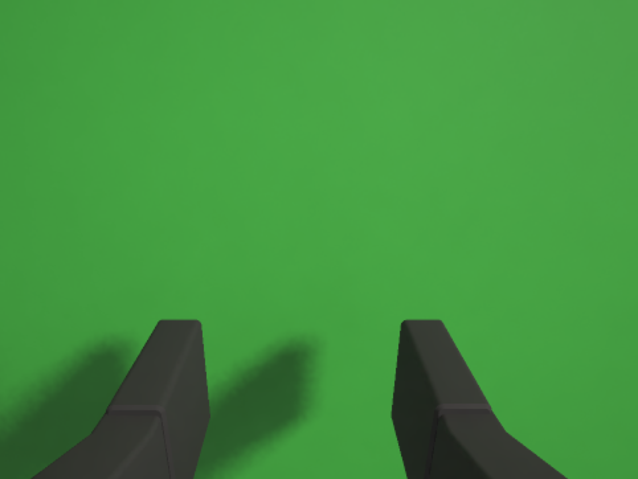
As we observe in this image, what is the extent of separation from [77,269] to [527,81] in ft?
0.366

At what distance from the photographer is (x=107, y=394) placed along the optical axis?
0.379ft

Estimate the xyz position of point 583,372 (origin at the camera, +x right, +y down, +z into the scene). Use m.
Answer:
(0.077, 0.039, 0.121)

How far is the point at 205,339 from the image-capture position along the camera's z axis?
110 mm

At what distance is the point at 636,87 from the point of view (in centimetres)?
9.1

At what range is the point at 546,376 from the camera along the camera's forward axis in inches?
4.77

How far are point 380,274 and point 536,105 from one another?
52mm

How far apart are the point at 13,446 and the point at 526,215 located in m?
0.157

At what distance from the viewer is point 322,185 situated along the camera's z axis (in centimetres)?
9.5

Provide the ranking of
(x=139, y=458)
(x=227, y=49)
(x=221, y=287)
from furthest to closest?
(x=221, y=287) → (x=227, y=49) → (x=139, y=458)

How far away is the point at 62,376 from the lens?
11.2 centimetres

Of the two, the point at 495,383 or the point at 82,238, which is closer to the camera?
the point at 82,238

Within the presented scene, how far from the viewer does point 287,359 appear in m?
0.114

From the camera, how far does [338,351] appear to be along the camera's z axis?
0.114 m

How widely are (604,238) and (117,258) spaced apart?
120 millimetres

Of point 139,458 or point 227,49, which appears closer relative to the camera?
point 139,458

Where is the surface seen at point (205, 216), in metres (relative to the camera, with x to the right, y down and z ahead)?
(-0.027, -0.005, 0.097)

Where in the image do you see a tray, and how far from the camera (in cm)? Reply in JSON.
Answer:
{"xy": [315, 217], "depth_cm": 9.8}
